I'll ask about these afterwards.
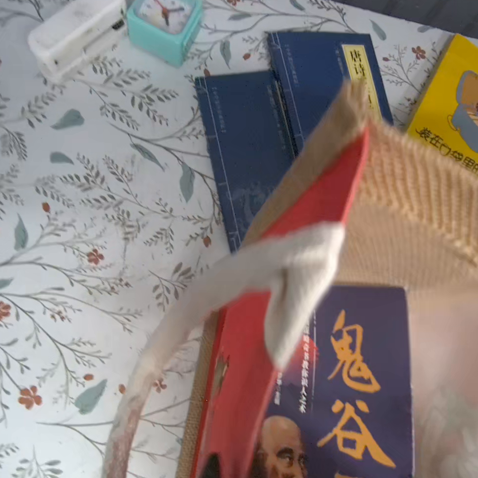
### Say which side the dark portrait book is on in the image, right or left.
Right

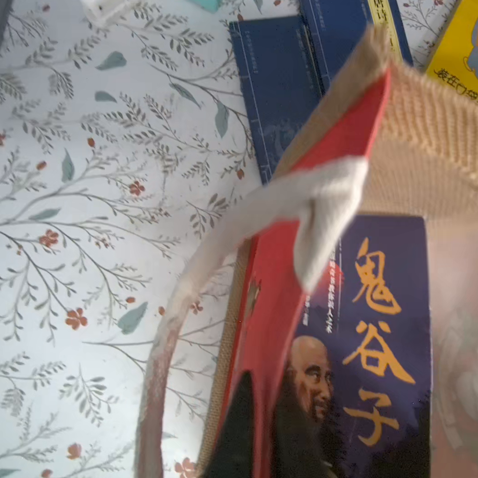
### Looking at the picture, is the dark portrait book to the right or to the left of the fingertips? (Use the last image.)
Right

